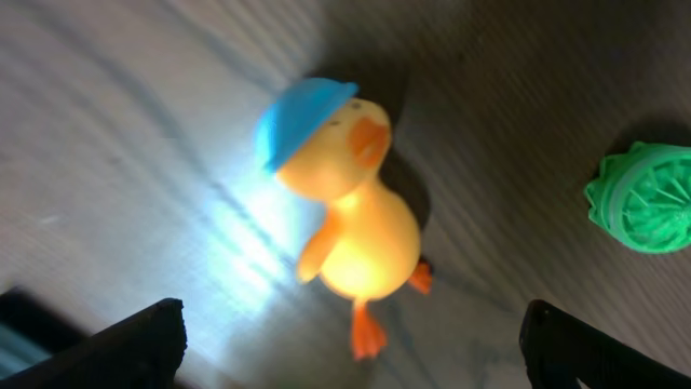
1. To carry something from the green round toy near (639, 193) over to the yellow duck near (322, 129), which direction in the camera image does the arm travel, left or right?
Left
2. If you subtract the horizontal image position of the green round toy near (639, 193) from that of the yellow duck near (322, 129), measured from the left edge, is the result positive?
No
